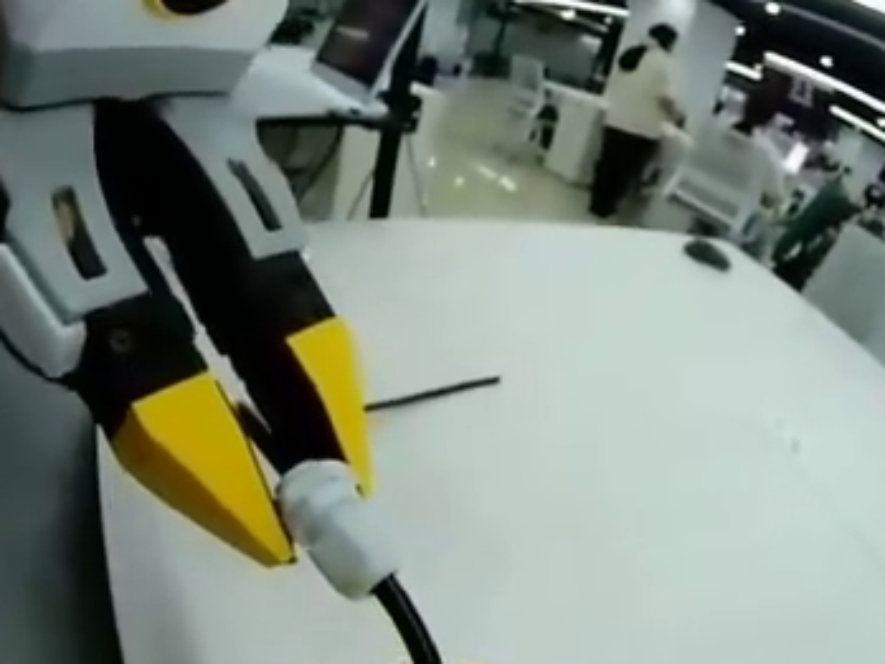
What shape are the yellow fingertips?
Tapered and pointed
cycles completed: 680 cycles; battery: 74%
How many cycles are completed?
680 cycles
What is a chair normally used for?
It is used for sitting on.
Work out how far the gland at (333, 513) is from the camera's viewpoint.
Approximately 4.7 in.
What's the minimum gripper opening that fits around the gland at (333, 513)?
Approximately 0.8 in.
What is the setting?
An indoor office or lab
